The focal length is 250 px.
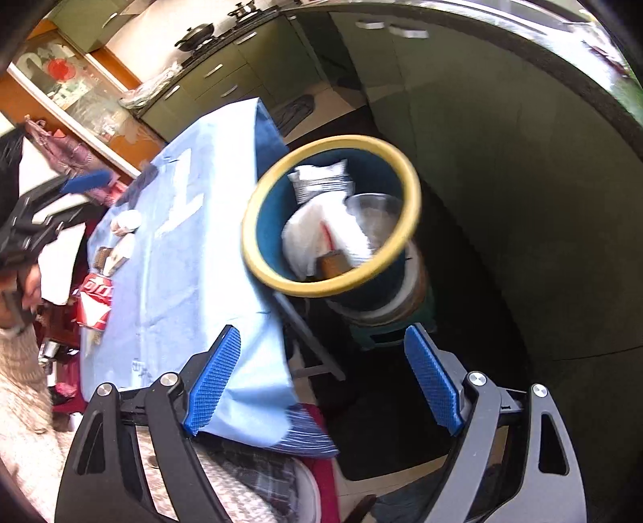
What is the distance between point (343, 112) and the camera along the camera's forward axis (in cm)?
136.3

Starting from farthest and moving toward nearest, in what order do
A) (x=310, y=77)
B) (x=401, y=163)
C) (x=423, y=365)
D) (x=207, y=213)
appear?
(x=310, y=77) → (x=207, y=213) → (x=401, y=163) → (x=423, y=365)

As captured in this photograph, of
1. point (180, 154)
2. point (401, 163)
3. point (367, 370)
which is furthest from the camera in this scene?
point (367, 370)

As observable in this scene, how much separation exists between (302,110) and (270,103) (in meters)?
0.286

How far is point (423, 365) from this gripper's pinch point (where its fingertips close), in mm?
59

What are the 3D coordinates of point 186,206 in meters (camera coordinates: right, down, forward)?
(-0.206, -0.092, 0.340)

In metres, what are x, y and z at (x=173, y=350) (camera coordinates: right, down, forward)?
(-0.172, 0.100, 0.244)

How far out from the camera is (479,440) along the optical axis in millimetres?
42

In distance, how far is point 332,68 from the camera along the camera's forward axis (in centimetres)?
107.7

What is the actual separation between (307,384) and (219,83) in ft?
6.272

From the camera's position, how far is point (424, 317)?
594 millimetres

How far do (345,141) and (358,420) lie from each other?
2.713ft

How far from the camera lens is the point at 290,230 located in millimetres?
332

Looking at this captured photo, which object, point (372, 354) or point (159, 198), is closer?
point (159, 198)

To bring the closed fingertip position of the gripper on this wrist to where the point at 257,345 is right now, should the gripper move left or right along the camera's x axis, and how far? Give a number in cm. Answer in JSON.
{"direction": "left", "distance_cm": 7.1}

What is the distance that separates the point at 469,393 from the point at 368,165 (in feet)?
1.073

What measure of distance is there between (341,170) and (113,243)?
0.572 m

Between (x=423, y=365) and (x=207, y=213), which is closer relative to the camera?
(x=423, y=365)

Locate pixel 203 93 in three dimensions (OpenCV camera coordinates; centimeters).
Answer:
(-83.5, -123.6, 133.3)

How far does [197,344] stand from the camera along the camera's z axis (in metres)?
0.231

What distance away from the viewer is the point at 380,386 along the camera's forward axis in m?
0.753

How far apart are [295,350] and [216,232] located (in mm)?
731

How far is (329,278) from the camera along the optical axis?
33.6cm

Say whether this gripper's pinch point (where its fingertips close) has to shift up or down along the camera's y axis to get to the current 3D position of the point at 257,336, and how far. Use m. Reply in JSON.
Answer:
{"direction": "down", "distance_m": 0.042}

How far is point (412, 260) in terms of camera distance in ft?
1.519

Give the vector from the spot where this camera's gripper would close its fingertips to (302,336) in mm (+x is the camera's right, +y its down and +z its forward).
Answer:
(-48, 157, 539)

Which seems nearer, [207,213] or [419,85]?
[207,213]
